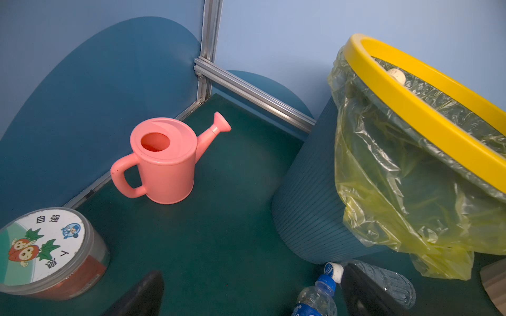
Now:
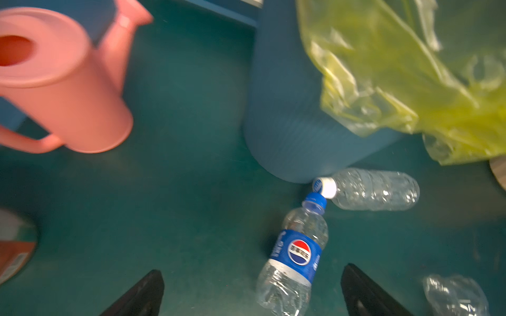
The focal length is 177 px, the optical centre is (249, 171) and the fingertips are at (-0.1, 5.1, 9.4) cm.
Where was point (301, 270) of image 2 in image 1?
out of view
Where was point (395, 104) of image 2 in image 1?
[387, 233]
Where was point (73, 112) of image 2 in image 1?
[169, 179]
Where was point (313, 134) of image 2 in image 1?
[331, 231]
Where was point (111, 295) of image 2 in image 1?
out of view
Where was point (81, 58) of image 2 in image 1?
[192, 152]
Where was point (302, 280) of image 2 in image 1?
out of view
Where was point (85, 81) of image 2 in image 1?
[187, 164]
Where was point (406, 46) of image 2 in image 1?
[390, 208]
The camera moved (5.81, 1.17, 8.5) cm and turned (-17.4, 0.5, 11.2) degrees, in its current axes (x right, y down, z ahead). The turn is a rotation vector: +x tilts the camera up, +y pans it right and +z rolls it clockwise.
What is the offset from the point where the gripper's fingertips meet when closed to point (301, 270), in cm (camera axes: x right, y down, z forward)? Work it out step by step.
Same point in image 1: out of view, so can't triangulate
Estimated depth ≈ 20.2 cm
Right of the camera ≈ 6.0 cm
Down from the camera ≈ 10.5 cm
Offset = (right, down, depth) - fingertips = (6.0, 10.5, 20.2) - (-0.1, 5.1, 9.4) = (6.1, 5.4, 10.8) cm
Would closing now pinch that exact spot? no
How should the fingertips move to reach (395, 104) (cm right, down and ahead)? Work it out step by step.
Same point in image 1: (387, 233)
Lens distortion: small, but non-square pixels can throw off triangulation
Estimated depth ≈ 10.6 cm
Right of the camera ≈ 8.7 cm
Down from the camera ≈ -3.7 cm
Offset = (right, down, depth) - fingertips = (8.7, -3.7, 10.6) - (-0.1, 5.1, 9.4) = (8.8, -8.8, 1.2) cm
Would closing now pinch that exact spot? no
